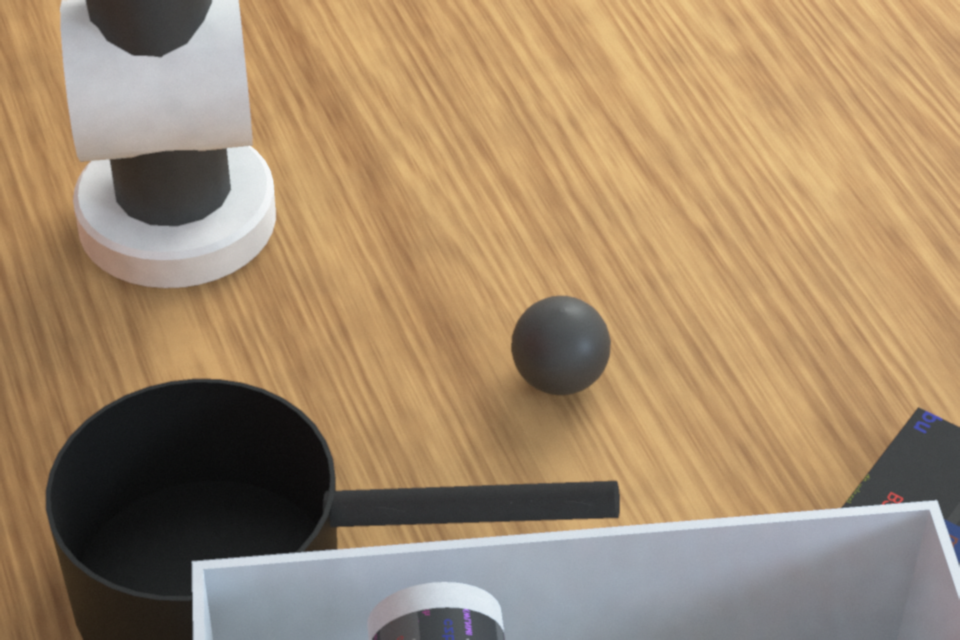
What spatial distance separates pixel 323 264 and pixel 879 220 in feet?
1.337

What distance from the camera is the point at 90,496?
4.282 feet

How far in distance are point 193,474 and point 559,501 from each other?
0.274 meters

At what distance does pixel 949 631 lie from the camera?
1113 mm

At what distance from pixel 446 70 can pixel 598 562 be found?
0.627m

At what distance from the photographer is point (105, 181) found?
151.5cm

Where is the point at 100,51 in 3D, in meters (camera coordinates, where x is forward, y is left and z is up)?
(1.381, 0.249, 0.176)

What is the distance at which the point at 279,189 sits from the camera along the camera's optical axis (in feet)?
5.125

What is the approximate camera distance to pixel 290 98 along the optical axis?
64.40 inches

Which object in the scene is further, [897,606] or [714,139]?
[714,139]

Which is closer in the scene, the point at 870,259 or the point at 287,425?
the point at 287,425

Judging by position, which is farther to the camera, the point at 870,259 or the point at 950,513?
the point at 870,259

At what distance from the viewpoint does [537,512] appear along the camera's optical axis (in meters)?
1.207

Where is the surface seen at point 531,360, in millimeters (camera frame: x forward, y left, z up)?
(1381, -34, -27)

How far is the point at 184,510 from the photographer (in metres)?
1.342

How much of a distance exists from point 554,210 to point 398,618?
1.796 feet

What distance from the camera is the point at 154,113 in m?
1.394
